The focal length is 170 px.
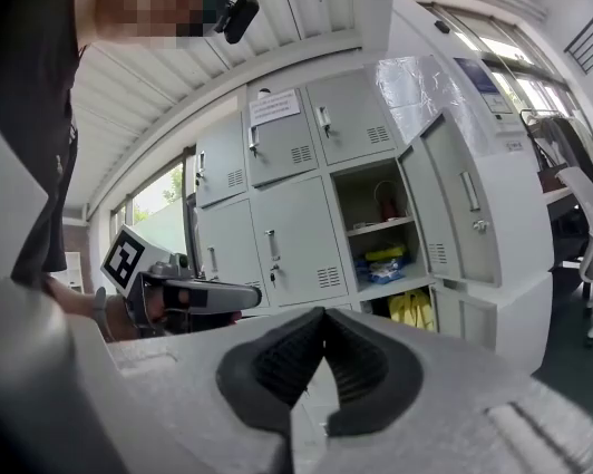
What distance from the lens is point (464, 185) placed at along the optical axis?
0.860 feet

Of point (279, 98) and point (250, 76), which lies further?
point (250, 76)

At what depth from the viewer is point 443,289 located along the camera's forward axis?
387 mm

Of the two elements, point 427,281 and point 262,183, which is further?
point 262,183

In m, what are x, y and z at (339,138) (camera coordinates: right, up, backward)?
(0.151, 0.361, -0.544)

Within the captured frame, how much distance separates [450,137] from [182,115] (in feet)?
7.634

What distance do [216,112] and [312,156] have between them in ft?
5.387

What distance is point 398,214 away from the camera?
0.755m

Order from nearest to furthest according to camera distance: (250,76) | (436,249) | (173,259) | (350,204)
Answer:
(173,259)
(436,249)
(350,204)
(250,76)

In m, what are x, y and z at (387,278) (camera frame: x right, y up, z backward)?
(0.317, -0.151, -0.535)

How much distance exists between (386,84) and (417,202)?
1.927ft

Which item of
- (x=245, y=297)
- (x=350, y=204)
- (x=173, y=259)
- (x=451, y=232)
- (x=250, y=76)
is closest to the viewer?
(x=245, y=297)

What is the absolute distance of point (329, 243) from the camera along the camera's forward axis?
0.552 metres

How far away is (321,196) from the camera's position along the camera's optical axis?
1.844 feet

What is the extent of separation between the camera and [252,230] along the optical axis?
2.099 ft

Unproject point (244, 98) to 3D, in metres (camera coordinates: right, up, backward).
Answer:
(-0.520, 1.263, -1.268)

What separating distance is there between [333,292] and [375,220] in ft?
1.783

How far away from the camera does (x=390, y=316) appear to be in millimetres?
580

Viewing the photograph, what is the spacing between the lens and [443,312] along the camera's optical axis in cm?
39.8

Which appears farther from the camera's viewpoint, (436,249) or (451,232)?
(436,249)

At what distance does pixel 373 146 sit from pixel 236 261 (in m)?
0.675

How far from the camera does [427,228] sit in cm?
43.1

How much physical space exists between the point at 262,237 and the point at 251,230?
56mm
